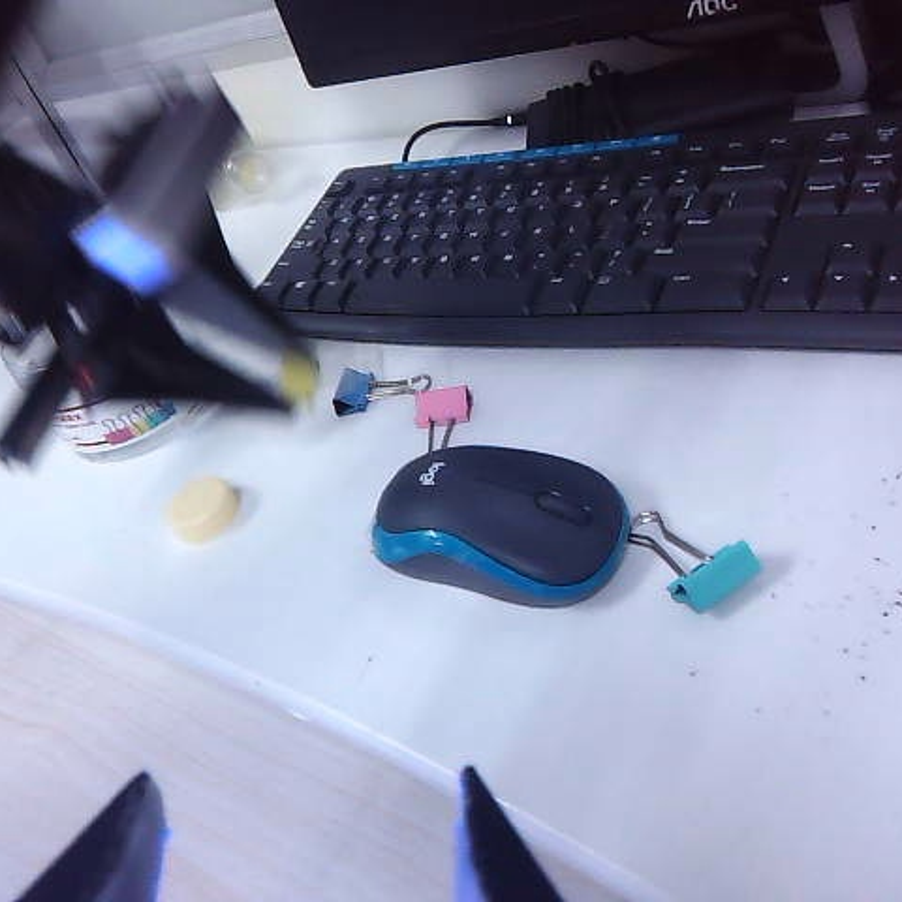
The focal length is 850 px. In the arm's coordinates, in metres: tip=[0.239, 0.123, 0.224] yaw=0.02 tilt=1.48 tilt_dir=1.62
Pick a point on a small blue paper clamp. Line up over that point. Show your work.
Small blue paper clamp: pixel (724, 572)
Where the gripper would land: below the picture
Error right in the picture: about 0.070 m
Error up in the picture: about 0.143 m
Picture right, in the arm's axes = (cos(yaw), sin(yaw)) = (cos(0.02), sin(0.02)) = (1.000, 0.020)
Picture up, in the arm's axes = (-sin(yaw), cos(yaw)) = (-0.020, 1.000)
Move = error right * picture right + error up * picture up = 0.070 * (1.000, 0.020) + 0.143 * (-0.020, 1.000) = (0.067, 0.144) m
Goal = tip + move = (0.239, 0.123) + (0.067, 0.144) = (0.306, 0.267) m
Length of the move = sqrt(0.067^2 + 0.144^2) = 0.159 m
Lined up before moving (within 0.02 m)? 0.159 >= 0.02, so no
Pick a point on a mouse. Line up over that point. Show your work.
Mouse: pixel (510, 525)
Where the gripper would land: below the picture
Error right in the picture: about 0.006 m
Error up in the picture: about 0.167 m
Picture right, in the arm's axes = (cos(yaw), sin(yaw)) = (cos(0.02), sin(0.02)) = (1.000, 0.020)
Picture up, in the arm's axes = (-sin(yaw), cos(yaw)) = (-0.020, 1.000)
Move = error right * picture right + error up * picture up = 0.006 * (1.000, 0.020) + 0.167 * (-0.020, 1.000) = (0.003, 0.167) m
Goal = tip + move = (0.239, 0.123) + (0.003, 0.167) = (0.242, 0.290) m
Length of the move = sqrt(0.003^2 + 0.167^2) = 0.167 m
Lined up before moving (within 0.02 m)? 0.167 >= 0.02, so no
